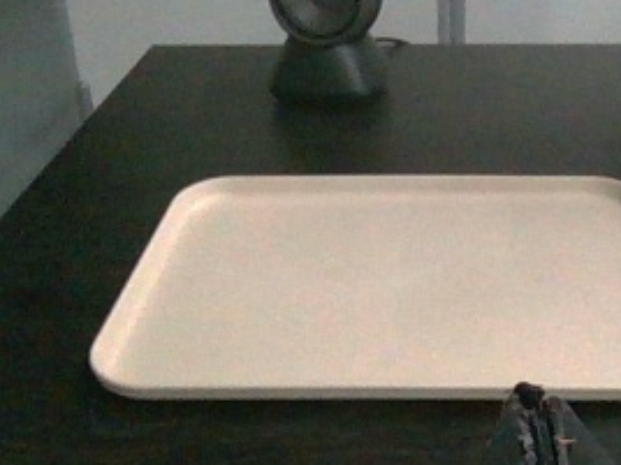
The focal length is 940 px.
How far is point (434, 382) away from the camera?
0.44m

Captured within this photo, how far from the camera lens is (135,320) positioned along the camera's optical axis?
51.0 cm

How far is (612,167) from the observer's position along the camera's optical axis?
631 millimetres

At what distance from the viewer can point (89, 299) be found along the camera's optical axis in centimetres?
53.9

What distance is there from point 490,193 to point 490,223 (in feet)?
0.13

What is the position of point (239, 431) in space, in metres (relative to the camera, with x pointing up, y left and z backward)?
(-0.090, 0.030, -0.431)

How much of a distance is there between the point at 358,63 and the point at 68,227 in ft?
0.89

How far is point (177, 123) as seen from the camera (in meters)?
0.75

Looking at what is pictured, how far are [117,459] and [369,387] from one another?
0.375 feet

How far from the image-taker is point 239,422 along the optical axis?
436mm

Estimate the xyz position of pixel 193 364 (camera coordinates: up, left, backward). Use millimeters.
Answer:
(-65, 56, -472)

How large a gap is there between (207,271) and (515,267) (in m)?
0.18

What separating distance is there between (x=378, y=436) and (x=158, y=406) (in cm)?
10.7

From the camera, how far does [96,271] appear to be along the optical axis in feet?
1.85

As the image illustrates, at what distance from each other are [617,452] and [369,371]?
125 mm

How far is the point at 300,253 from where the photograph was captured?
56.1cm

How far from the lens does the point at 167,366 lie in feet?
1.55

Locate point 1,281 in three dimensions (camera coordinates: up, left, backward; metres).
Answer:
(-0.028, 0.173, -0.564)
